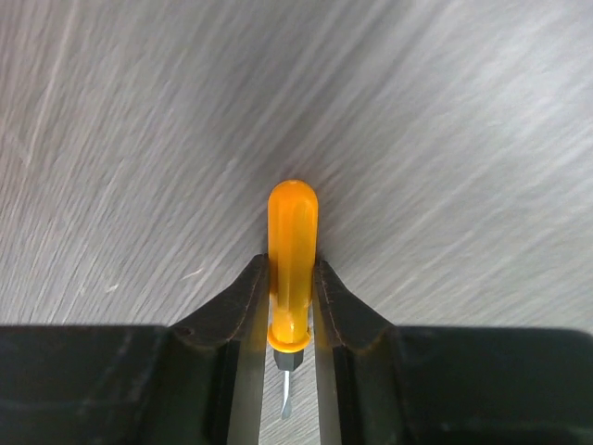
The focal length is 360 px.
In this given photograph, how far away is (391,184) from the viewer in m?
0.130

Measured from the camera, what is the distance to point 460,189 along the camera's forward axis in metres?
0.126

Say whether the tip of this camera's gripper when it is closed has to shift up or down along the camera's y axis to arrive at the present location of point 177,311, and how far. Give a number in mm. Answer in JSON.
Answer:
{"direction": "down", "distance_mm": 26}

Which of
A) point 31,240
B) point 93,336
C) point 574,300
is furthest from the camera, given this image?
point 31,240

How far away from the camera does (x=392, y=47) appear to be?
0.110m

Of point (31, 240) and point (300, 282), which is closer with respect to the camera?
point (300, 282)

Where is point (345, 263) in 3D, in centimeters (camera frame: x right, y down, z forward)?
(1.9, 1.7, 14.9)

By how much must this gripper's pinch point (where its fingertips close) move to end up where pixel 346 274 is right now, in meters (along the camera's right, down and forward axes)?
(0.023, 0.004, 0.002)

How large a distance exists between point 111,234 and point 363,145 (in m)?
0.119

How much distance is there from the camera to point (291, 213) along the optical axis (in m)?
0.122

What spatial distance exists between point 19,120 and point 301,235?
0.125m

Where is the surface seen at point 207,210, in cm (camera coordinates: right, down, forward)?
(-3.7, -0.5, 14.9)

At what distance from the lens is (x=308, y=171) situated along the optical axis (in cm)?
13.3

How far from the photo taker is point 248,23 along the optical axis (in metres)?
0.114

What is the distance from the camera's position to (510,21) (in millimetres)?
101

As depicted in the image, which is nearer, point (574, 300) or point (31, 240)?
point (574, 300)

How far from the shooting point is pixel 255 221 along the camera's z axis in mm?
148

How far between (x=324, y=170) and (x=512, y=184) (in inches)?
2.53

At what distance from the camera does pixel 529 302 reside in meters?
0.142

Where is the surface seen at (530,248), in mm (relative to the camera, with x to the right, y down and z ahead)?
(85, 10, 132)

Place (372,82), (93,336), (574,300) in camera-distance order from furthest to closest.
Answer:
(574,300), (372,82), (93,336)

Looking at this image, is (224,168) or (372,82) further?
(224,168)

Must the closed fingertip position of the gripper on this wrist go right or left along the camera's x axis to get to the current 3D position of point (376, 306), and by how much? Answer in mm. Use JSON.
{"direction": "right", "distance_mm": 37}

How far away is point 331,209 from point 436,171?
4.0cm

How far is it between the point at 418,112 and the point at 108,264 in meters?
0.153

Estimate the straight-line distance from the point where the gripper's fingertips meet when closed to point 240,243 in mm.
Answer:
24

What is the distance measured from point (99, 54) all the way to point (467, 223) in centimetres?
14.5
